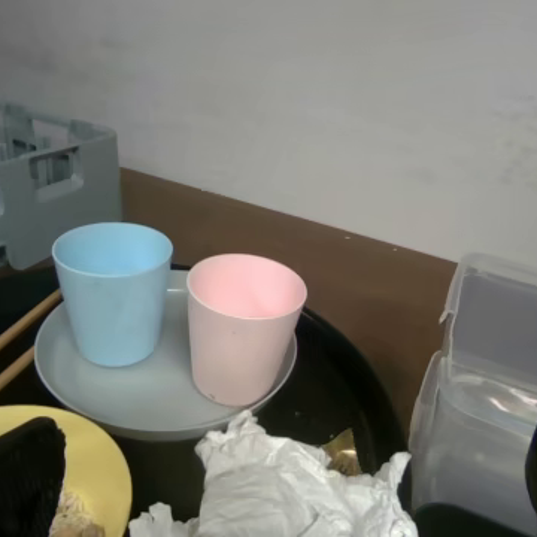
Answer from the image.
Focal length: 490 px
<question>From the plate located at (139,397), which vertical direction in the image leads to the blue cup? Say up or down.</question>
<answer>up</answer>
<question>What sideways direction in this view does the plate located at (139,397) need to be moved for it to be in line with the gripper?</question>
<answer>right</answer>
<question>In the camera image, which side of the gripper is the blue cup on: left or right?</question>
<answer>left</answer>
